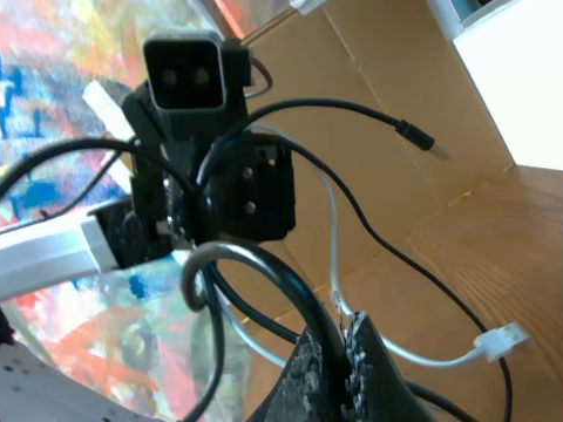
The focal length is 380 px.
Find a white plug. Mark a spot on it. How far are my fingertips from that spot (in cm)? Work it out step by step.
Where the fingertips would meet: at (331, 348), depth ≈ 9.5 cm
White plug: at (501, 339), depth ≈ 49.5 cm
Ahead = object depth − fingertip depth = 49.5 − 9.5 = 40.0 cm
Right of the fingertips ≈ 22.2 cm
Down from the fingertips ≈ 13.6 cm
Total distance = √(ahead² + right² + down²) = √(40.0² + 22.2² + 13.6²) = 47.7 cm
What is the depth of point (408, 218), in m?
0.96
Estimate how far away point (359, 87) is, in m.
0.90
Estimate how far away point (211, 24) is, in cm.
85.8
